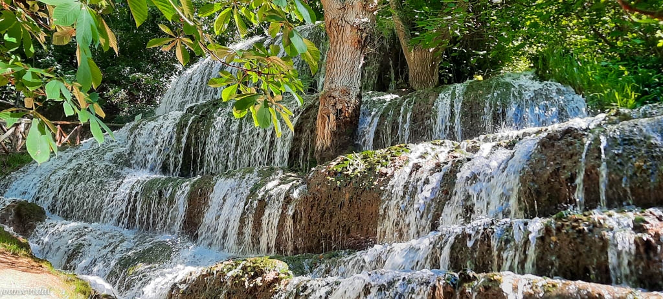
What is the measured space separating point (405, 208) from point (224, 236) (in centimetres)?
251

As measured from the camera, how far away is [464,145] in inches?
194

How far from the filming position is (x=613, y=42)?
6.79 metres

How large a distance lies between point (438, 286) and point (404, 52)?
19.6 feet

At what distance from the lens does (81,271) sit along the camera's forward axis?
5.60 metres

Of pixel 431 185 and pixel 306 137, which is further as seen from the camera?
pixel 306 137

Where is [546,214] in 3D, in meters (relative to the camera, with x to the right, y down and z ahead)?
(1.68, 0.51, 3.59)

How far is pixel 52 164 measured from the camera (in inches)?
362

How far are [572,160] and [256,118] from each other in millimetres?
2889

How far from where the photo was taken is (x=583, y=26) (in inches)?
271

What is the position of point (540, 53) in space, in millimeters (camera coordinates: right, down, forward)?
(3109, -1422, 6816)

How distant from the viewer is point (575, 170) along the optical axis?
11.6ft

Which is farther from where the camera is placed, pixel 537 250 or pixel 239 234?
pixel 239 234

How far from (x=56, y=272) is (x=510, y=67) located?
7.35 m

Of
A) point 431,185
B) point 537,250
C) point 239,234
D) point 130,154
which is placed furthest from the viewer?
point 130,154

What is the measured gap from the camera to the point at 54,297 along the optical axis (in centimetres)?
345

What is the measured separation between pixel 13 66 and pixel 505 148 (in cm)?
407

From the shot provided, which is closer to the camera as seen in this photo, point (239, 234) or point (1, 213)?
point (239, 234)

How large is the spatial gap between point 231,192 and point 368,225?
2.19 m

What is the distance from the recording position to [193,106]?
9195 millimetres

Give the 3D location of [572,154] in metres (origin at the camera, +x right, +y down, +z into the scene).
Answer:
(1.91, 0.04, 3.64)

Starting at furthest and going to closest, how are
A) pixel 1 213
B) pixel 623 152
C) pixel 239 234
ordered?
pixel 1 213 > pixel 239 234 > pixel 623 152

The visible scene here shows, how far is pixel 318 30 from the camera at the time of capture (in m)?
10.6
